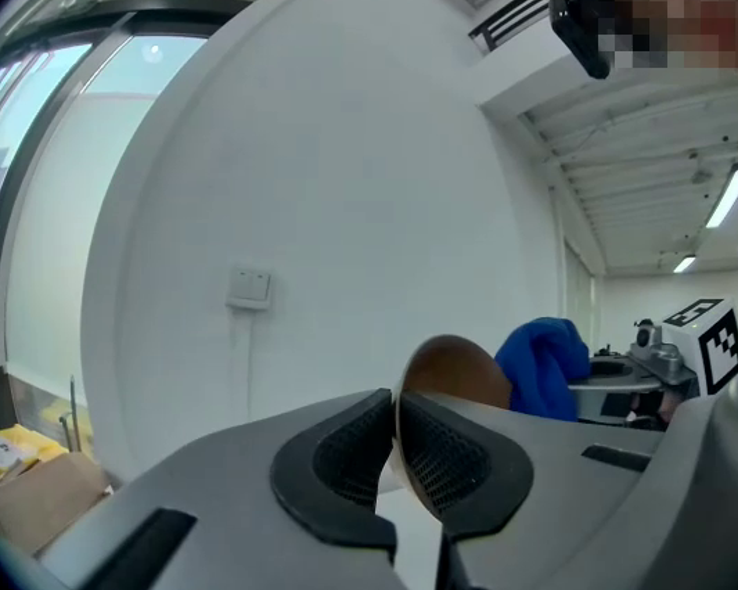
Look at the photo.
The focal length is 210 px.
Input: What's the depth to the spot at pixel (305, 182)?
Output: about 0.458 metres
Input: Identify whichever of the spot at pixel (443, 333) and the spot at pixel (561, 306) lies farther from the camera.
Output: the spot at pixel (561, 306)
Input: How far back from the lens is the spot at pixel (428, 209)?
Output: about 0.627 metres
Input: For this image, determine the depth of the spot at pixel (301, 220).
Output: about 0.456 metres
Input: Find the depth of the spot at pixel (432, 191).
Output: about 0.639 metres
